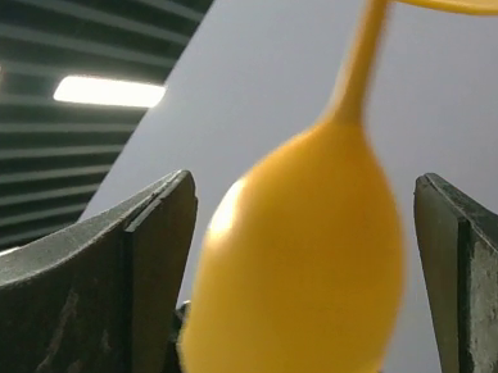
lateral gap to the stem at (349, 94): 1.1 cm right
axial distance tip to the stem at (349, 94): 2.2 cm
